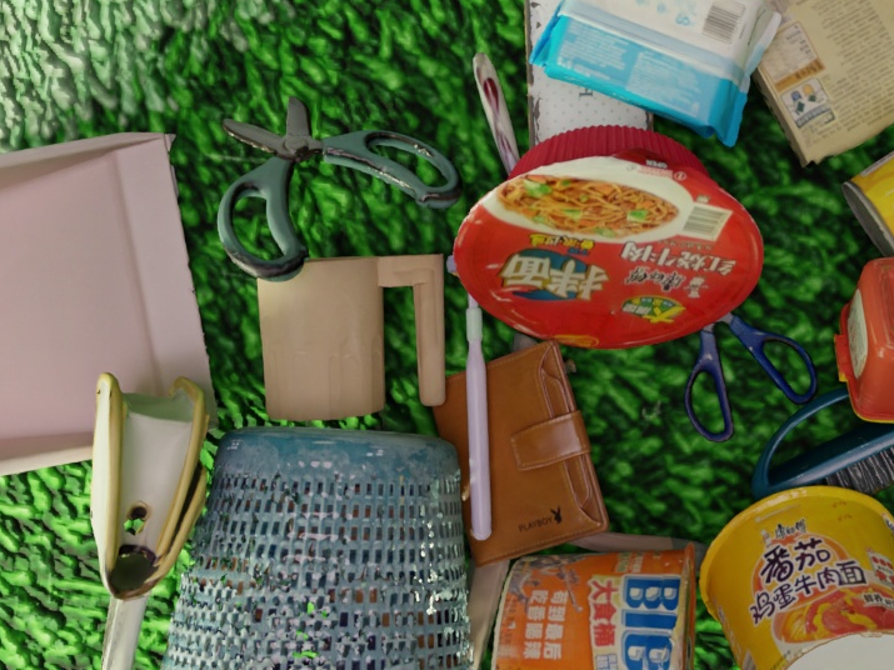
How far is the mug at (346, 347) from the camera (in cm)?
77.3
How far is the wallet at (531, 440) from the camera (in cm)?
76.9
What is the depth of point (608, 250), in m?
0.70
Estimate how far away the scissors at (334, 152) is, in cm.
75.7
